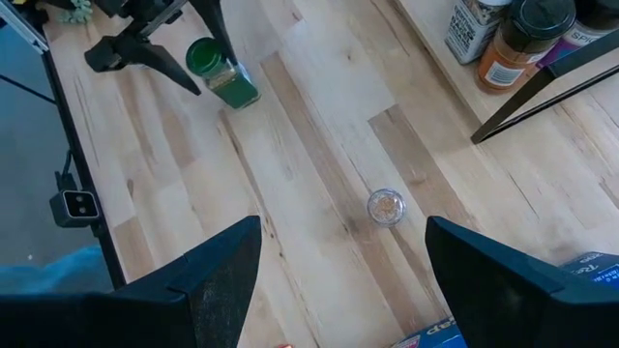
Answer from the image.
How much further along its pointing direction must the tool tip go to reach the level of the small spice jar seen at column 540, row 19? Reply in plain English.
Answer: Along where the gripper points, the separation between its tips and the small spice jar seen at column 540, row 19 is 16.2 cm.
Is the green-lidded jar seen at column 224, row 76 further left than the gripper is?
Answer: Yes.
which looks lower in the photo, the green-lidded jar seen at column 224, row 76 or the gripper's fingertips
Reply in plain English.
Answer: In the photo, the gripper's fingertips appear lower than the green-lidded jar seen at column 224, row 76.
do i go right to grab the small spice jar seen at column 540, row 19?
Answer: Yes.
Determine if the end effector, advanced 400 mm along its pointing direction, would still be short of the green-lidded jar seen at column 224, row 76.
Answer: No.
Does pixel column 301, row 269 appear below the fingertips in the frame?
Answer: Yes.
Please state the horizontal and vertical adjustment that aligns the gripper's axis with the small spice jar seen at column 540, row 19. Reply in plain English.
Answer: Aligning the claw with the small spice jar seen at column 540, row 19 in the gripper's own frame takes 15.6 cm right and 8.3 cm up.
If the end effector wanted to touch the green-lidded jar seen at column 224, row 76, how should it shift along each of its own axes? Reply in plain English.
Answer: In the gripper's frame, the offset from the fingertips to the green-lidded jar seen at column 224, row 76 is 11.8 cm left, 3.6 cm up and 28.8 cm forward.
